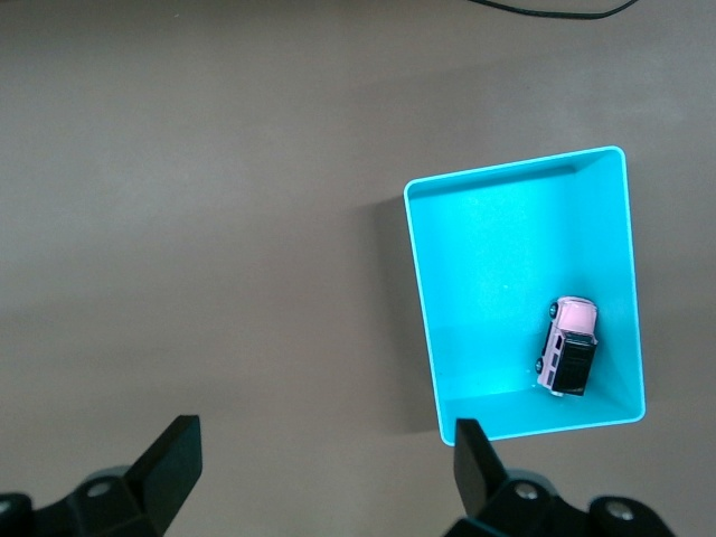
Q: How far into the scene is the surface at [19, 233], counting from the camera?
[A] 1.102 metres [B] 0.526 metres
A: B
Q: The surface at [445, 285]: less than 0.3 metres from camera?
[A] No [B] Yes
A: A
